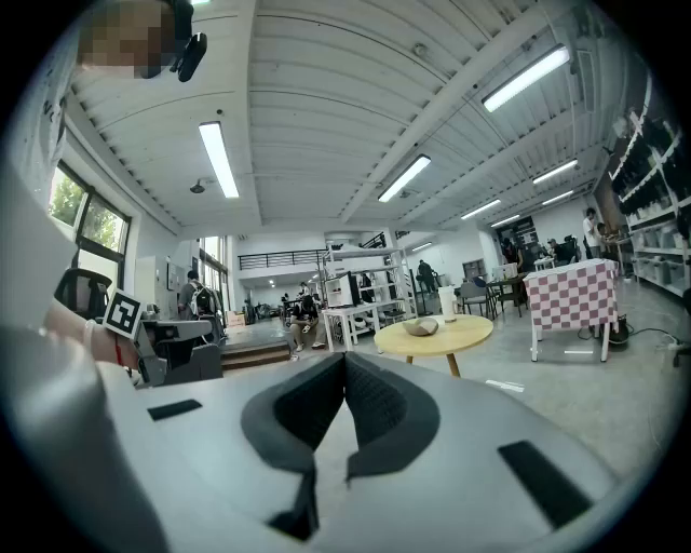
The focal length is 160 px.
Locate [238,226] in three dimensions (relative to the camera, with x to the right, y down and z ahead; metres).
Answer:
(-2.297, -1.023, 3.068)

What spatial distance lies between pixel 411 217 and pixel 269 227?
3720 millimetres

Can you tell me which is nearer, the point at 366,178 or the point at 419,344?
the point at 419,344

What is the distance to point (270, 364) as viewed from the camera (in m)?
2.426

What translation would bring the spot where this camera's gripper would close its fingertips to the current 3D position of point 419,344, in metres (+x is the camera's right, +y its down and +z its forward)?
(0.309, 0.232, 0.491)

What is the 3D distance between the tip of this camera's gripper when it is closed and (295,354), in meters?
3.132

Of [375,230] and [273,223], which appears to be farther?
[375,230]

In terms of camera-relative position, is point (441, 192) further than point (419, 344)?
Yes

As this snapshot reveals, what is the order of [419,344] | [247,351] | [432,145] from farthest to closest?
[247,351], [432,145], [419,344]

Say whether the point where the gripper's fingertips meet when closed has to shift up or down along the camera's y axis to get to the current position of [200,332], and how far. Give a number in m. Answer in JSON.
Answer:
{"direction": "down", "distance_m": 0.054}

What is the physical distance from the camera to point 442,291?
80.9cm

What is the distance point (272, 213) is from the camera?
3213 mm

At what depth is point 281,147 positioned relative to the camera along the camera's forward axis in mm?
1705

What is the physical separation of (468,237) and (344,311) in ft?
15.457

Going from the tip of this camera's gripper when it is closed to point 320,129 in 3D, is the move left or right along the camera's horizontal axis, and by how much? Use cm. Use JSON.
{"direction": "left", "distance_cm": 28.8}

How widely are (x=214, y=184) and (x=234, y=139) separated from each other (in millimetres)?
945

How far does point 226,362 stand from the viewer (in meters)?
2.253

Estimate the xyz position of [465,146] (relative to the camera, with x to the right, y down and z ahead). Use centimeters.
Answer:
(196.2, -207.1, 187.0)

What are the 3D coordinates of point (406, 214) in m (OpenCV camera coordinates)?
(1.773, -1.714, 4.377)

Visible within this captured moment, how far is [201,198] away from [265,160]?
141.1cm

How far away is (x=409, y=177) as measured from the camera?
85.81 inches

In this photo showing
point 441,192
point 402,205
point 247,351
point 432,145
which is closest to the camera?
point 432,145

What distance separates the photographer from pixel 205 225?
2.856m

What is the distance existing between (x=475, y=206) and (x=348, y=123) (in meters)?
4.751

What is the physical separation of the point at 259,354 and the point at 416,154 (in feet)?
14.202

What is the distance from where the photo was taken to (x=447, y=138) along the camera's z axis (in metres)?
1.767

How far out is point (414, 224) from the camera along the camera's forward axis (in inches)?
184.90
